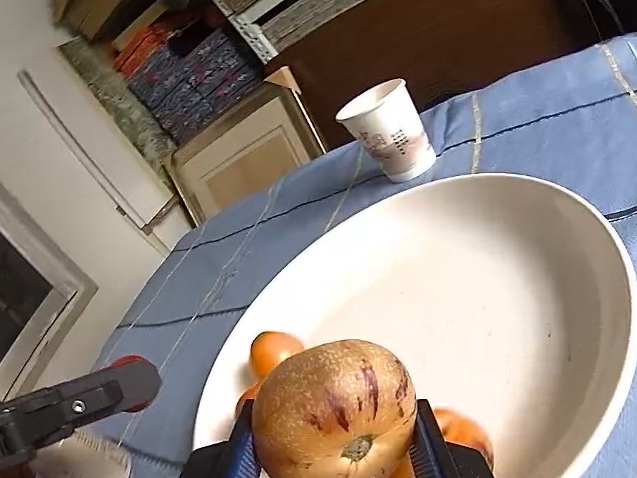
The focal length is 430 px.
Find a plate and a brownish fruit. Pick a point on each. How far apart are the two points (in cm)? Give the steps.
Plate: at (497, 284), depth: about 23.3 cm
Brownish fruit: at (333, 411), depth: about 9.4 cm
Difference in the image plane: about 9.7 cm
Depth difference = 23.3 - 9.4 = 13.9 cm
Total distance = sqrt(difference in the image plane^2 + depth difference^2) = sqrt(9.7^2 + 13.9^2) = 16.9 cm
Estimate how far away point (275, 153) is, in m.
1.32
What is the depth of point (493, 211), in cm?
25.5
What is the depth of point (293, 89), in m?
1.18
